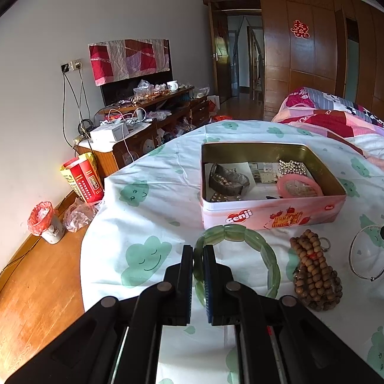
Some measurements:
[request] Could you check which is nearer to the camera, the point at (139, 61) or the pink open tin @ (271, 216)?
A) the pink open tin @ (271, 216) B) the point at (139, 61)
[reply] A
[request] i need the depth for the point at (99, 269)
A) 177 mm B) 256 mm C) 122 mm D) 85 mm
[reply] A
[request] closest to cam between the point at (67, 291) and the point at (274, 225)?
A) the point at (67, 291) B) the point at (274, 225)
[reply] B
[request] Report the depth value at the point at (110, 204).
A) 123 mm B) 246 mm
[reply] B
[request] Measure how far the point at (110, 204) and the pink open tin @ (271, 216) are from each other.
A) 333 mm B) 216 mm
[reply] B
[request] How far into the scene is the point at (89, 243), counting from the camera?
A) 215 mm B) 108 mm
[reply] A
